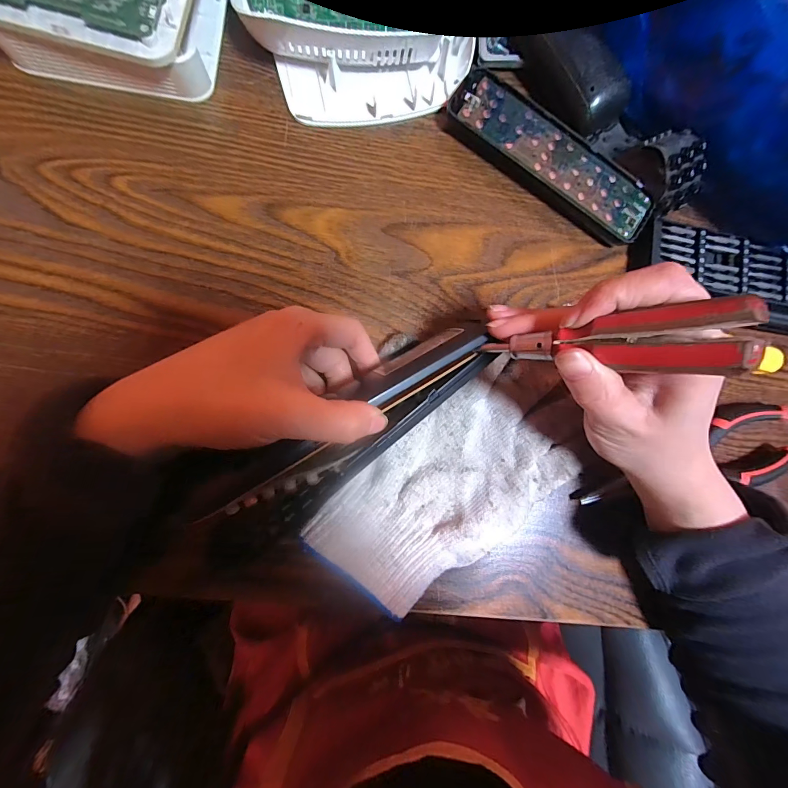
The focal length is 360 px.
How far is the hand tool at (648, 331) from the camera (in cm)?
14.6
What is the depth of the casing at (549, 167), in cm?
24.7
